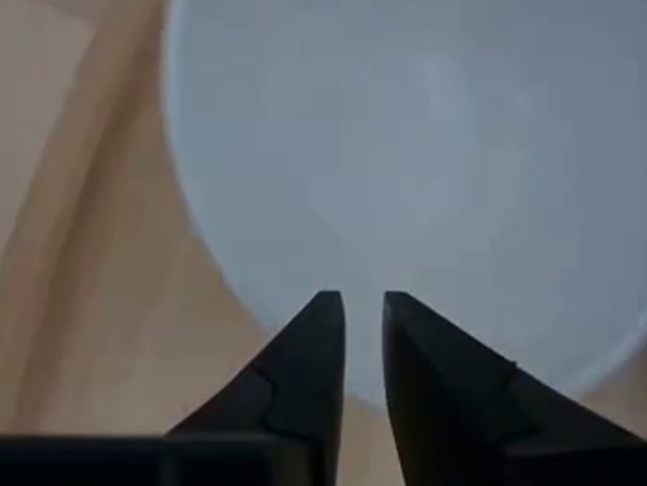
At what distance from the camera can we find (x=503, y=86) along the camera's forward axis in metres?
0.197

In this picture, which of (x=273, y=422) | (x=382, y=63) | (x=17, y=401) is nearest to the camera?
(x=273, y=422)

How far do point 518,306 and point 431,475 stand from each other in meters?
0.115

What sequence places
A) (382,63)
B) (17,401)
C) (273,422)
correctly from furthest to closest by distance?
1. (382,63)
2. (17,401)
3. (273,422)

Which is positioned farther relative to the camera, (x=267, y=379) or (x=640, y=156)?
(x=640, y=156)

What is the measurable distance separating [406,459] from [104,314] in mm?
122

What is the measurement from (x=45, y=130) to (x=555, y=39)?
15.8 cm

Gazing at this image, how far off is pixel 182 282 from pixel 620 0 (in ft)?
0.513

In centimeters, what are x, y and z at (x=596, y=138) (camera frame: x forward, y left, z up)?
(18.6, -8.5, 3.3)

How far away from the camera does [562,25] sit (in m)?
0.182

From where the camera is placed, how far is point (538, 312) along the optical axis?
18.2cm

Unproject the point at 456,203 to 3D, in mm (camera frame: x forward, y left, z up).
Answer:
(201, -45, 13)

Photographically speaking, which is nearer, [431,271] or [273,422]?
[273,422]

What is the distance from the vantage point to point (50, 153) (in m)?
0.175

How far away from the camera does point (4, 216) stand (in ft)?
0.560

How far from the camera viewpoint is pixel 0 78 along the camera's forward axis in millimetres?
169

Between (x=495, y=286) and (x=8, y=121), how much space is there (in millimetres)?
155

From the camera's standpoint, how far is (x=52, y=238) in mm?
176

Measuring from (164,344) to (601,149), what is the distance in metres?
0.149

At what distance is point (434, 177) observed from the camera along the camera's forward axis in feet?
0.663

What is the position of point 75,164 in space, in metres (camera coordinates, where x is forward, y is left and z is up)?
(0.178, 0.075, 0.024)

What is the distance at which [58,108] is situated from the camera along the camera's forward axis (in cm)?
17.5
